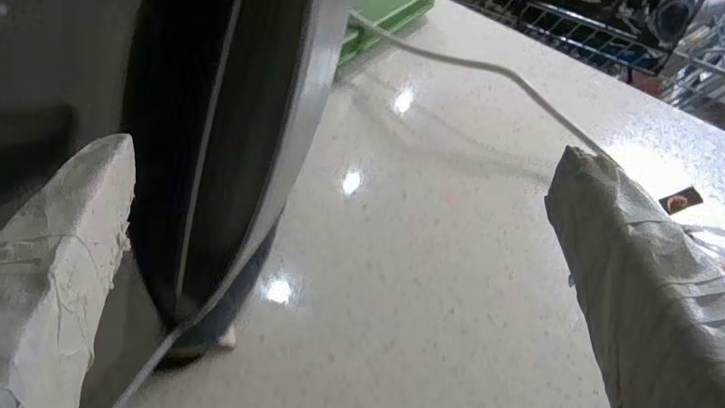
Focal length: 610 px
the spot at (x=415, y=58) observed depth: 0.62 m.
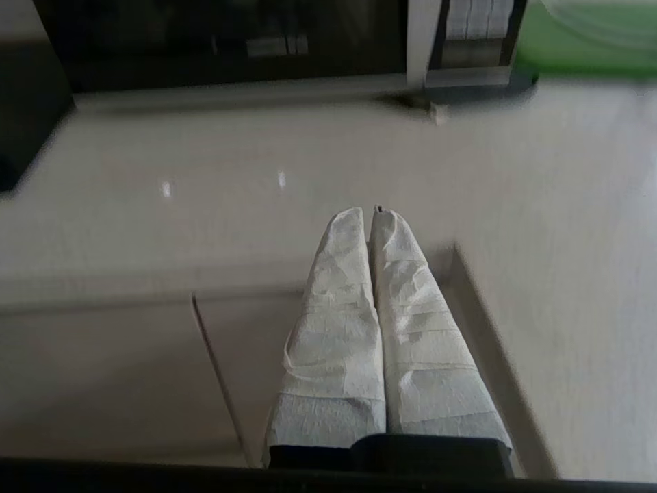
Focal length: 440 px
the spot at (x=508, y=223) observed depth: 0.36 m.
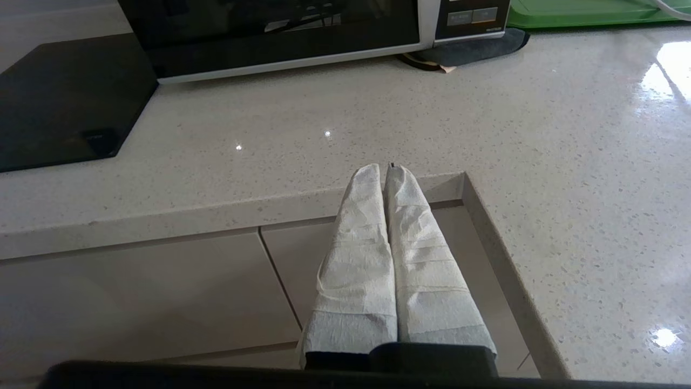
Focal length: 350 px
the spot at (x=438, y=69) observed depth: 0.48 m.
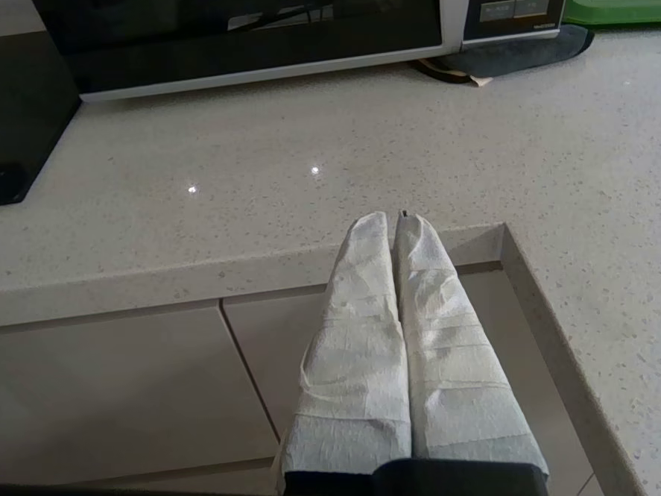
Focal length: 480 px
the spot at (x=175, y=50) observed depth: 0.46 m.
